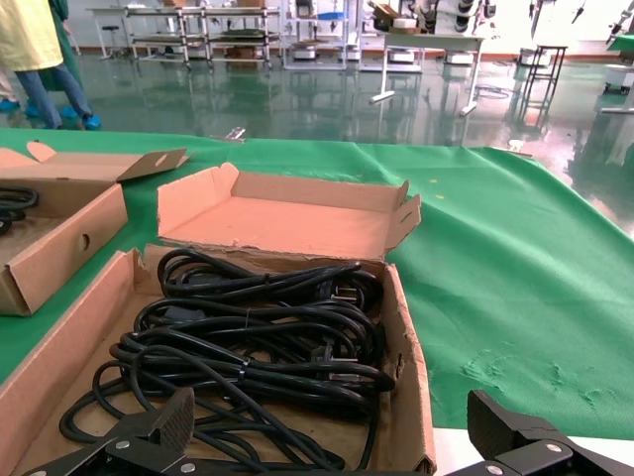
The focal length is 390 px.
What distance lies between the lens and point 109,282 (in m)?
0.312

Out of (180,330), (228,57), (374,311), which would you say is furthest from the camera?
(228,57)

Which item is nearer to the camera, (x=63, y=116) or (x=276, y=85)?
(x=63, y=116)

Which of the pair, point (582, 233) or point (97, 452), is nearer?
point (97, 452)

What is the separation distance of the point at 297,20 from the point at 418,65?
1648 mm

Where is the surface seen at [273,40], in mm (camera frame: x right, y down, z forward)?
(-581, -2569, 4967)

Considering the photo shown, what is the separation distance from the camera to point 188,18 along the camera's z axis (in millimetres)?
5133

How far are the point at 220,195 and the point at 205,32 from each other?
5.321 metres

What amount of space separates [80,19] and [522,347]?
6.602 m

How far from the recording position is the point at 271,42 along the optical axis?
4979 mm

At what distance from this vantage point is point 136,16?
5087mm

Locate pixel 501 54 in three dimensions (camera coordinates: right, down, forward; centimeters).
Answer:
(211.5, -215.0, 445.0)

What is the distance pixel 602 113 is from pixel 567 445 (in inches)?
163.80

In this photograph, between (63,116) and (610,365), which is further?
(63,116)

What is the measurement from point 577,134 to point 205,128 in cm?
290.1

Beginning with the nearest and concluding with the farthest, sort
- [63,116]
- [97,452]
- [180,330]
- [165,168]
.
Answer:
[97,452]
[180,330]
[165,168]
[63,116]

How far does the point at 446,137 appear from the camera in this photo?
9.437 feet

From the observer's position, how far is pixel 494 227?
466 mm

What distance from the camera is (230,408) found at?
0.256 meters

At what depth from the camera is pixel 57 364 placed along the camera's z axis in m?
0.256

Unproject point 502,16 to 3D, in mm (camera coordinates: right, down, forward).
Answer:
(1383, -1682, 2890)

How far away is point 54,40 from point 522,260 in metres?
3.283

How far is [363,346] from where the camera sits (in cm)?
27.8
